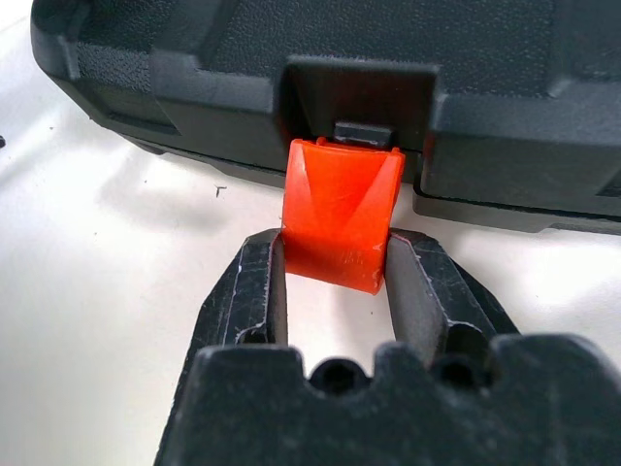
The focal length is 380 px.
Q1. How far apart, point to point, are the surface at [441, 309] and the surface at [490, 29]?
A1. I'd say 5.9 centimetres.

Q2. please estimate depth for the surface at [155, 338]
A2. The surface at [155, 338] sits about 13.7 centimetres away.

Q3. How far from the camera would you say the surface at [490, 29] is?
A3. It's roughly 7.9 centimetres from the lens.

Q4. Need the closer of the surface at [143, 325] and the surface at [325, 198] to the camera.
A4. The surface at [325, 198] is closest.

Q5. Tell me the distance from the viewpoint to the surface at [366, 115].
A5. 9.5 centimetres or so.

